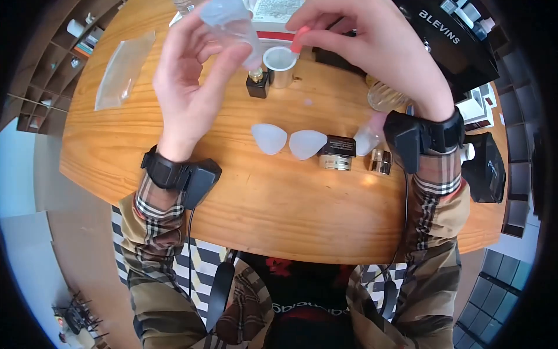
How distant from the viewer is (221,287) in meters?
0.36

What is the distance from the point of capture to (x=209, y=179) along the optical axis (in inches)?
7.63

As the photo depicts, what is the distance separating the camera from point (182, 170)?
0.630 ft

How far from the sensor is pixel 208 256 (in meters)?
1.00

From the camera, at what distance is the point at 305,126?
251 millimetres

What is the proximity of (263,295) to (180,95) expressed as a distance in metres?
0.36

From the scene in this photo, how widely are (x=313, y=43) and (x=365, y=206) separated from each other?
0.23 meters

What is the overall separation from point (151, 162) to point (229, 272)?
1.142 ft

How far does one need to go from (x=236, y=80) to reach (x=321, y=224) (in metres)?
0.26

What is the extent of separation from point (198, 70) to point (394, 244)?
370mm

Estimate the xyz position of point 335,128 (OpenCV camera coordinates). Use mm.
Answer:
(85, -69, 252)

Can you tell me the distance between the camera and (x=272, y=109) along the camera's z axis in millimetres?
253

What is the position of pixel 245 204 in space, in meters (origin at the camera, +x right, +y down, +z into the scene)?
(-0.047, 0.043, 0.253)

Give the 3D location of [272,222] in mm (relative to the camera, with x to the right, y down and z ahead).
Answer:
(-9, 69, 253)

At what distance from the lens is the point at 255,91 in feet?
0.76

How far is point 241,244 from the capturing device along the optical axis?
0.25 m

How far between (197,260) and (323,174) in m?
1.12

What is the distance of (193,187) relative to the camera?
19.6 cm
